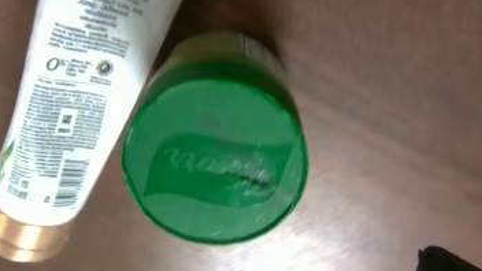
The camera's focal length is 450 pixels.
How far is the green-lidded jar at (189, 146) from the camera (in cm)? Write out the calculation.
Physical size ≈ 6.4 cm
Edges: (122, 164), (298, 117)
Size in pixels = sqrt((298 - 122)^2 + (164 - 117)^2) = 182 px
Distance = focal length * physical size / size in pixels = 450 * 6.4 / 182 = 15.8 cm
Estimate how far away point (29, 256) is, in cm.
22.7
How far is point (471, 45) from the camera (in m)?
0.211
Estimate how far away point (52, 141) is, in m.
0.205
